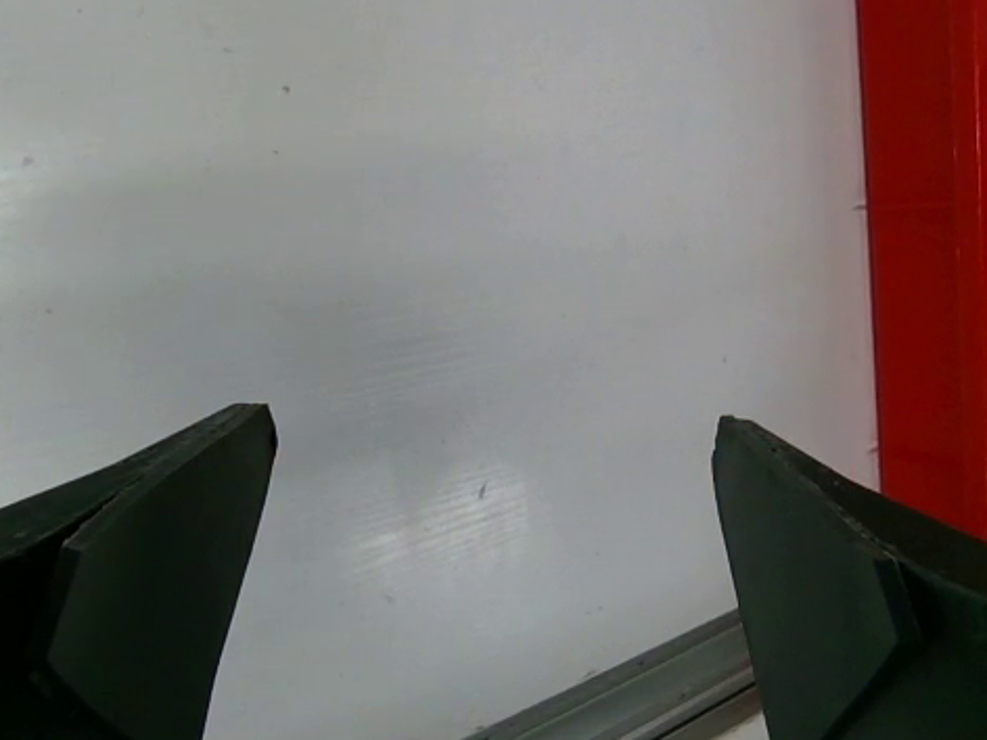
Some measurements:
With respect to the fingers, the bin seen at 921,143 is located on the right.
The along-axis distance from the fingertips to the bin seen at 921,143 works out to 10 inches.
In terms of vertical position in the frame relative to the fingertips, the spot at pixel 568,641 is further down.
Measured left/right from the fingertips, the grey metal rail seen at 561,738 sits 1 inch to the right.
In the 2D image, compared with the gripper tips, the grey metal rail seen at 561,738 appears lower.
